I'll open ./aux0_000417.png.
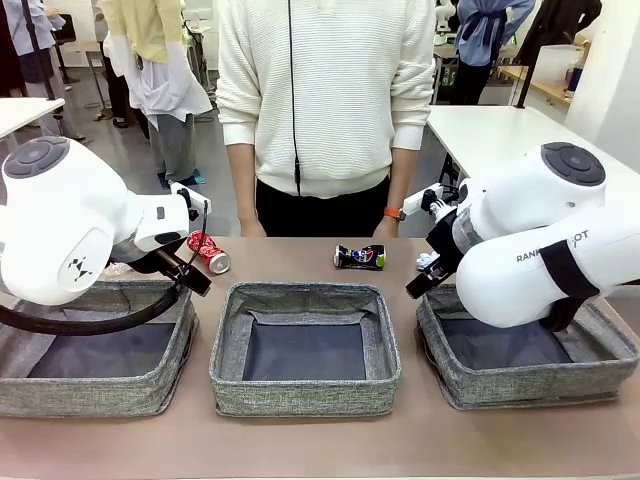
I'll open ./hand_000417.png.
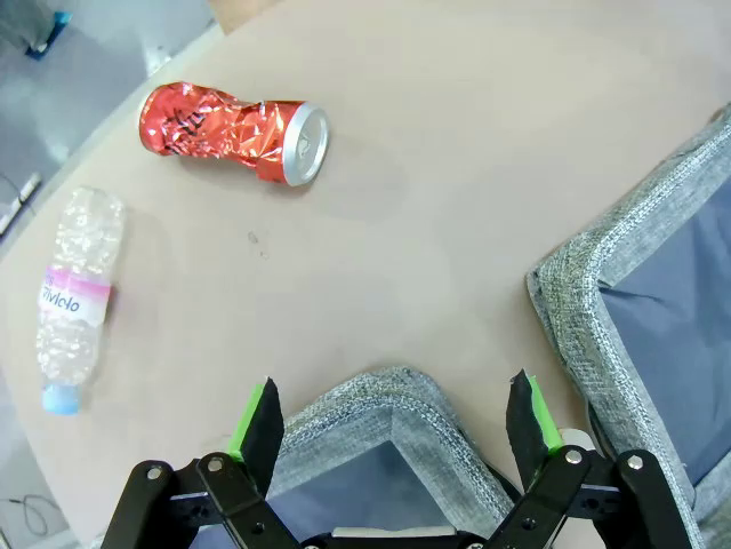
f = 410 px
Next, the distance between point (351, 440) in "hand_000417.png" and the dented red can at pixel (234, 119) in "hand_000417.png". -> approx 200 millimetres
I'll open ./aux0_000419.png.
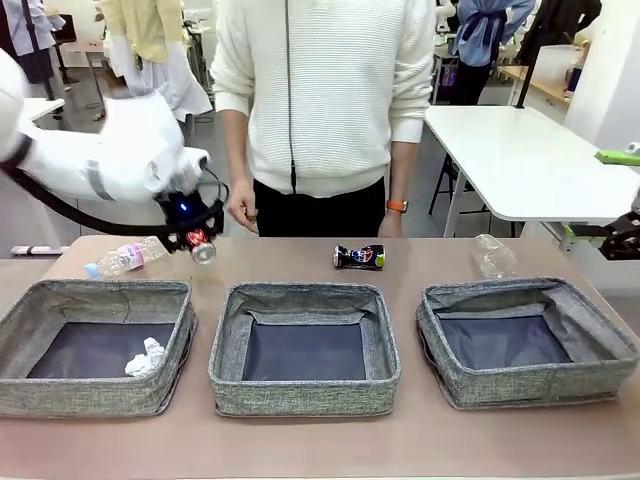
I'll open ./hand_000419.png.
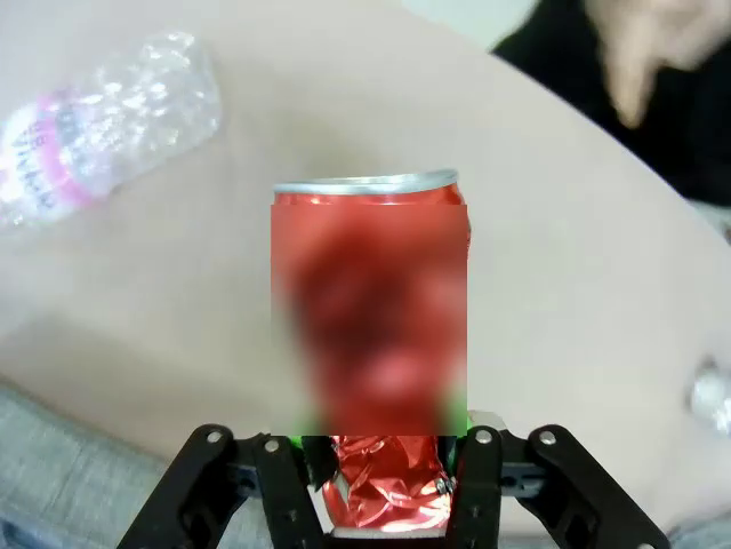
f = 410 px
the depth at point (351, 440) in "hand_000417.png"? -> About 228 millimetres from the camera.
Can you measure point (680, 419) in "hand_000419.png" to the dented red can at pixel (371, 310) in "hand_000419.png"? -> 355 millimetres or so.
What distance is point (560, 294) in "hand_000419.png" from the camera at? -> Somewhere near 229 millimetres.
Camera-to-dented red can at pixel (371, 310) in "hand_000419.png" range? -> I'd say 101 millimetres.
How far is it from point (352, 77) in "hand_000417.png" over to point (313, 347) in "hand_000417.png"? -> Best guess: 182 millimetres.
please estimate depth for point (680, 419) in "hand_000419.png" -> Maybe 283 millimetres.
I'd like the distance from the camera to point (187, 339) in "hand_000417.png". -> Estimated at 262 millimetres.
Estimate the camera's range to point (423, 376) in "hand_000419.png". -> I'd estimate 108 millimetres.
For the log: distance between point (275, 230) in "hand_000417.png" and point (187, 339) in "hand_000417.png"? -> Looks like 96 millimetres.
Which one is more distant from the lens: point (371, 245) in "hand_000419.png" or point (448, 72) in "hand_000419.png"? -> I'd go with point (448, 72) in "hand_000419.png".
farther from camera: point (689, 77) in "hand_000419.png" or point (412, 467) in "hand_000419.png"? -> Looks like point (689, 77) in "hand_000419.png".
